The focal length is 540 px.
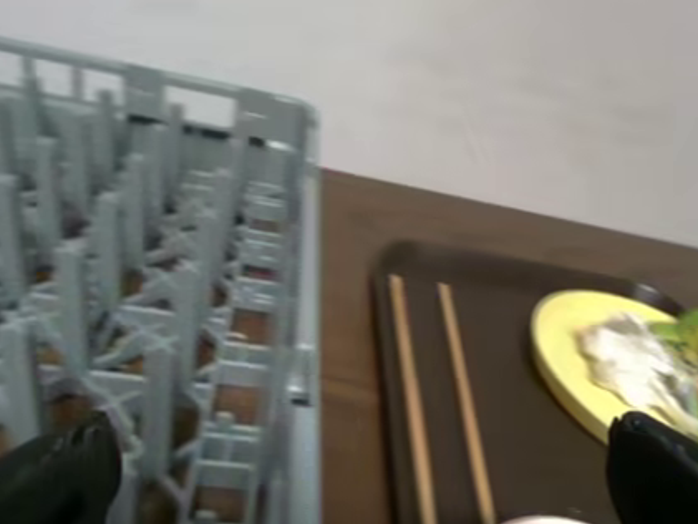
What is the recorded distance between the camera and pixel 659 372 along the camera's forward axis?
1.222 ft

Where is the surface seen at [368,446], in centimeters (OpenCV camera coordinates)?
(1.1, 10.3, 30.1)

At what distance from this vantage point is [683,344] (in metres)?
0.414

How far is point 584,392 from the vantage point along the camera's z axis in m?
0.374

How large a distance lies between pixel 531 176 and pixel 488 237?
11.7 cm

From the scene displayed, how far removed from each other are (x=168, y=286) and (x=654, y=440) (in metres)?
0.313

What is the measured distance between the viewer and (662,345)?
1.288 feet

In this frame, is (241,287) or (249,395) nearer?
(249,395)

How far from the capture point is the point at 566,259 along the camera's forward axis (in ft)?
1.789

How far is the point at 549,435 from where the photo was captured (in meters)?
0.335

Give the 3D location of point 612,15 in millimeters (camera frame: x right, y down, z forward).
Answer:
(262, -244, 522)

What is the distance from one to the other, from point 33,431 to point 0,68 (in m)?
0.383

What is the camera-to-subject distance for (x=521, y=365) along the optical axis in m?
0.385

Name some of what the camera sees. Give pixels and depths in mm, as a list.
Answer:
- plain white wall (572, 68): 550 mm

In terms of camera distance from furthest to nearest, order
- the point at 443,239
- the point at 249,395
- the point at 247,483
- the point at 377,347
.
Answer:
the point at 443,239
the point at 377,347
the point at 249,395
the point at 247,483

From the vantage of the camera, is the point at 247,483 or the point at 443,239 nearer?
the point at 247,483

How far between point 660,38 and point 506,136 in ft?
0.579

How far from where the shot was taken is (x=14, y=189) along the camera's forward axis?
282 millimetres
